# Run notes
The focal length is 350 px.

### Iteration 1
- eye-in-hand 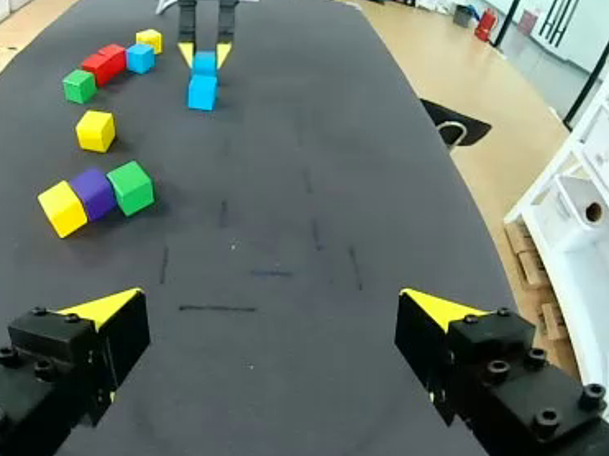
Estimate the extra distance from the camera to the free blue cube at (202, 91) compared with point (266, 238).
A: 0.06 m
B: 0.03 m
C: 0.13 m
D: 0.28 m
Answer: A
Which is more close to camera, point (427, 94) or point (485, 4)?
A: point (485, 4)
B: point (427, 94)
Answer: B

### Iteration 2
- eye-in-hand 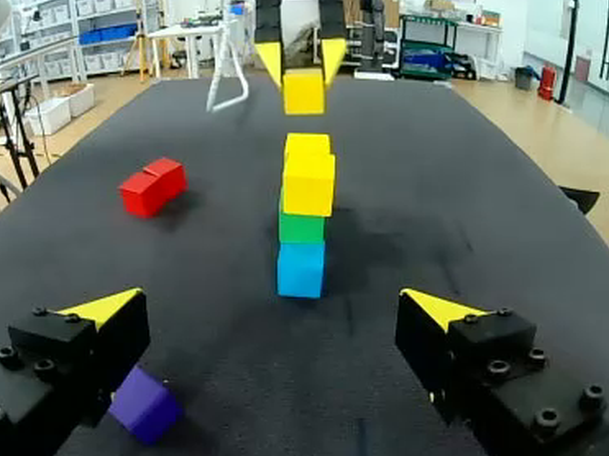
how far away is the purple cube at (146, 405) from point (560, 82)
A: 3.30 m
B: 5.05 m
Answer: B
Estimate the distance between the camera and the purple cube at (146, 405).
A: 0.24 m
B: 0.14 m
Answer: B
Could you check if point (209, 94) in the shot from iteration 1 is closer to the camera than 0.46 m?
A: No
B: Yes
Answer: B

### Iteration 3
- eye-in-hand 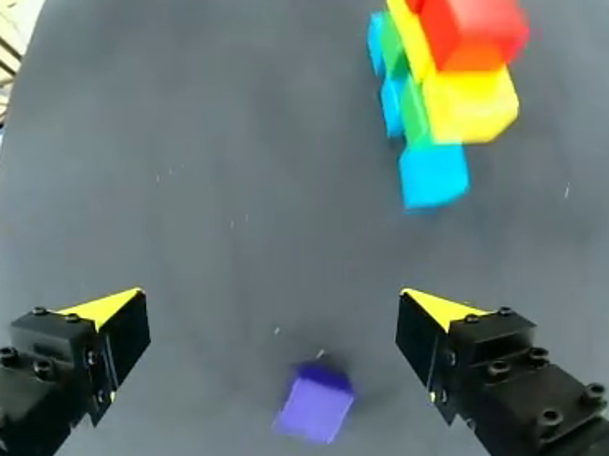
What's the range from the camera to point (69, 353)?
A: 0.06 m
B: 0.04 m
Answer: A
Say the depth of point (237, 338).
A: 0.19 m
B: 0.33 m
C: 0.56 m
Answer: A
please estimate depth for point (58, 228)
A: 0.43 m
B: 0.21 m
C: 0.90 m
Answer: B

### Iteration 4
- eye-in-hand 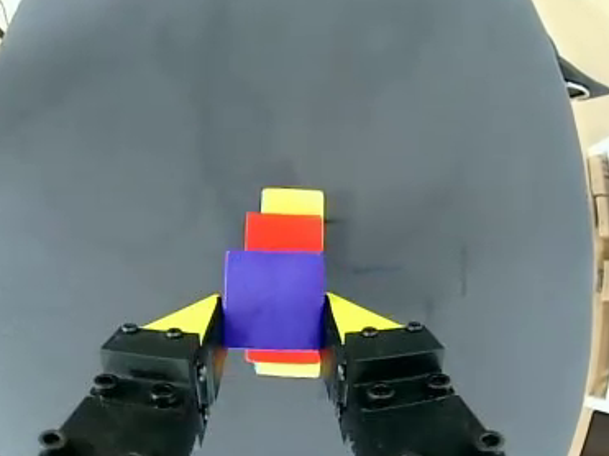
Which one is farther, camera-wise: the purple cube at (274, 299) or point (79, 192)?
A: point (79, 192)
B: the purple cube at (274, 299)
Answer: A
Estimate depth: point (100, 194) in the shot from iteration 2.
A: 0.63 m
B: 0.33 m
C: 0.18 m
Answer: B
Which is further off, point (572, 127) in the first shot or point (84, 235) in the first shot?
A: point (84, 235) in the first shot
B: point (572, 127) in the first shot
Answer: B
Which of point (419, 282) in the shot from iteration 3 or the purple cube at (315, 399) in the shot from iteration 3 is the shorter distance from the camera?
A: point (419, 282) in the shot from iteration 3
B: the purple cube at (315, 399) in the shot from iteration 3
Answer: B
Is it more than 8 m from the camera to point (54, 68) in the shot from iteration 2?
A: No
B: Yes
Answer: A
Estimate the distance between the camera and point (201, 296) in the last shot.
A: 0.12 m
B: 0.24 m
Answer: B
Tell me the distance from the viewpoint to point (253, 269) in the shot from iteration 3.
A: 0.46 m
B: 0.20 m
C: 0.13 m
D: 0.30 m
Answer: B
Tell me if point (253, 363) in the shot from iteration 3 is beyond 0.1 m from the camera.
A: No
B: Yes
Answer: B
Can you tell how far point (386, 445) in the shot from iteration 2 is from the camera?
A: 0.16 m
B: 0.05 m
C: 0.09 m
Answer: A
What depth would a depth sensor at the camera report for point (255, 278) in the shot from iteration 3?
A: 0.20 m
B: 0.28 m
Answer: A
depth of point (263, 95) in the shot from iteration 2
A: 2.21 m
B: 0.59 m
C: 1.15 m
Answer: B
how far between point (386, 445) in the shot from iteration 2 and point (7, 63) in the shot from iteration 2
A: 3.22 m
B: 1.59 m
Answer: A
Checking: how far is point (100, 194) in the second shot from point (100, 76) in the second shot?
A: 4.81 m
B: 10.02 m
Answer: A
